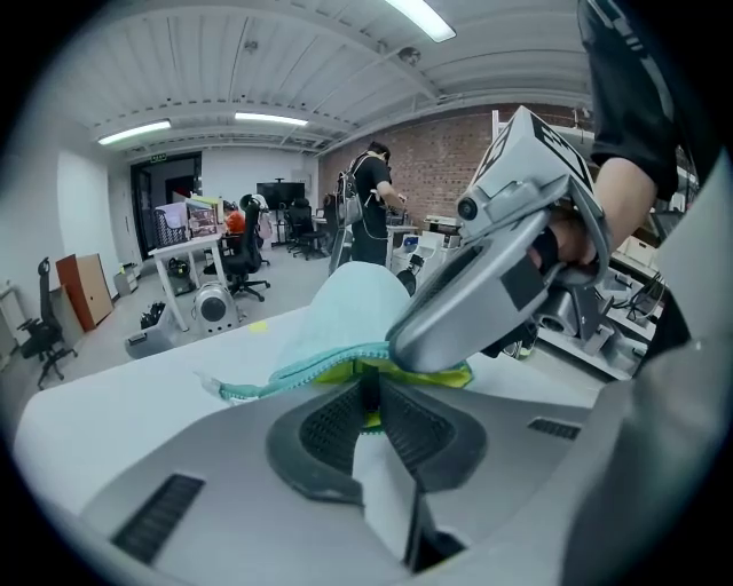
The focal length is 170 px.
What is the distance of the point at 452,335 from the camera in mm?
72

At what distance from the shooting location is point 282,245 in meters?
4.232

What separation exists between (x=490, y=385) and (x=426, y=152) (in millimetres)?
2916

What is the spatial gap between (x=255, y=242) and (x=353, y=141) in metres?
3.120

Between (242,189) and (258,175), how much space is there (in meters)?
0.507

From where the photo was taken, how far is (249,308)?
5.111 feet

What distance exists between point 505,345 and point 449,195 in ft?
8.276

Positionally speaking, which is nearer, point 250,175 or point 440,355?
point 440,355

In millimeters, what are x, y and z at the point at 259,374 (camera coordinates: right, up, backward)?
(-106, -82, -145)

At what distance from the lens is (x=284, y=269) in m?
2.659

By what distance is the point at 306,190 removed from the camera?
409.2 cm

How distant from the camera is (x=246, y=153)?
9.468 ft

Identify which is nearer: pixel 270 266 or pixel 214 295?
pixel 214 295

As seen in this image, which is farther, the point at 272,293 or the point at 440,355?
the point at 272,293

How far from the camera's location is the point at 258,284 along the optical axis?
1907 mm

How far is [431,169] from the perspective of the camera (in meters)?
2.064

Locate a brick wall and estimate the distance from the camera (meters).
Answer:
[441, 159], 1.902 meters

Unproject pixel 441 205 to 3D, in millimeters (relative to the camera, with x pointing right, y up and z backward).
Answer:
(1031, 1207, -2132)
